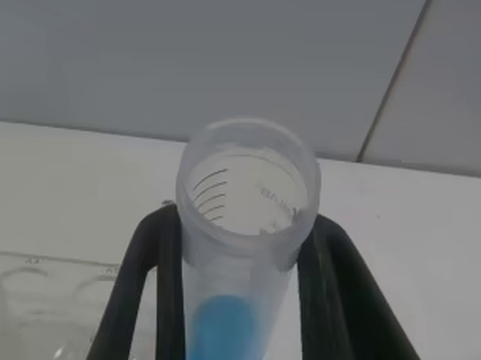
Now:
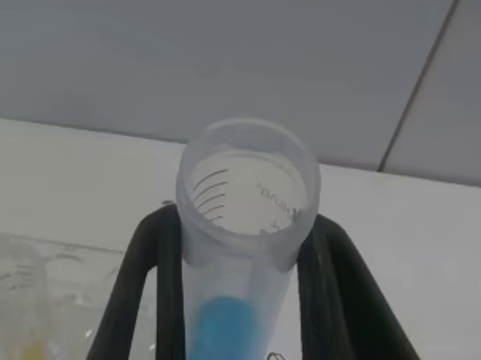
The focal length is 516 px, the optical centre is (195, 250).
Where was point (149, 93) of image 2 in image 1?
[112, 85]
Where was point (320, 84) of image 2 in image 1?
[295, 71]
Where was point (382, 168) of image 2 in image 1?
[360, 158]
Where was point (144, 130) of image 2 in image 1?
[108, 125]
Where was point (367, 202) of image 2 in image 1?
[348, 196]
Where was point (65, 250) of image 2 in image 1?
[26, 260]
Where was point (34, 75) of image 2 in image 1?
out of view
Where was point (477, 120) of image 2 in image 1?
[458, 106]
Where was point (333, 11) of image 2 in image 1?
out of view
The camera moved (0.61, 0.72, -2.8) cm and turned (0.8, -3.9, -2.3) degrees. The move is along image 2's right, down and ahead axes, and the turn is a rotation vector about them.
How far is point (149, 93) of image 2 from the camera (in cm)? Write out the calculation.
Same point in image 1: (112, 85)
Lens distortion: small
Corrected for the turn = (112, 85) rotated by (-0.8, 3.9, 2.3) degrees = (154, 92)
Disparity in x = 154 - 149 = 5 px, too small to triangulate
Depth: about 40.8 cm
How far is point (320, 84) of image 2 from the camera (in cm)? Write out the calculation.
Same point in image 1: (295, 71)
Lens distortion: small
Corrected for the turn = (295, 71) rotated by (-0.8, 3.9, 2.3) degrees = (339, 81)
Disparity in x = 339 - 320 = 19 px
Pixels from centre = 339 - 195 = 144 px
Depth = (focal length * move right - pixels from centre * move ahead) / disparity = (516 * 0.61 - 144 * (-2.8)) / 19 = (314.76 - (-403.2)) / 19 = 717.96 / 19 = 37.8 cm
